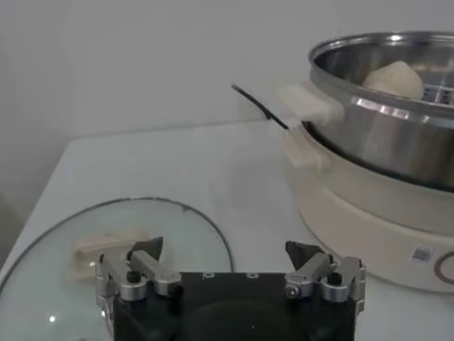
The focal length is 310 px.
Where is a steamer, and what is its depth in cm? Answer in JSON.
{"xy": [411, 120], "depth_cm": 26.3}
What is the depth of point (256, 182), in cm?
53.9
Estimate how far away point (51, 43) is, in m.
0.574
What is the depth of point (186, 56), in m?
0.624
